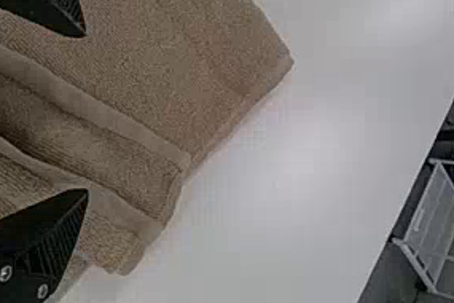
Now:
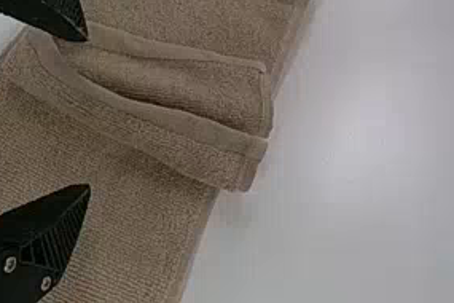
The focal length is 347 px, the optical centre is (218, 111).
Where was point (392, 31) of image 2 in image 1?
[331, 140]
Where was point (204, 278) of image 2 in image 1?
out of view
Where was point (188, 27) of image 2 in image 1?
[125, 88]
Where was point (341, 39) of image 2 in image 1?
[280, 135]
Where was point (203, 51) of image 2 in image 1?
[129, 121]
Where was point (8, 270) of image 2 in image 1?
on the gripper
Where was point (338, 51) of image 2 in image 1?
[271, 148]
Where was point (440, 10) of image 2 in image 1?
[383, 131]
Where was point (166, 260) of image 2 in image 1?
out of view
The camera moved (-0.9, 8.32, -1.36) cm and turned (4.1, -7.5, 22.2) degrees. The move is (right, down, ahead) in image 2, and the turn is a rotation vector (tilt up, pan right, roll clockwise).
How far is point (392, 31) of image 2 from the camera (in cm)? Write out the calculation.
In image 1: (331, 140)
Lens distortion: small
Corrected for the turn = (331, 140) rotated by (-4.1, 7.5, -22.2) degrees = (391, 110)
Disparity in y = 110 − 31 = 79 px
Pixels from centre = 110 − 111 = -1 px
Depth = (focal length × move down − pixels from centre × move ahead) / disparity = (347 × 8.32 − (-1) × (-1.36)) / 79 = (2887.04 − 1.36) / 79 = 2885.68 / 79 = 36.5 cm
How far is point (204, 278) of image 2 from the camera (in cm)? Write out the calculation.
In image 1: out of view, so can't triangulate
Depth by eye ≈ 22.2 cm
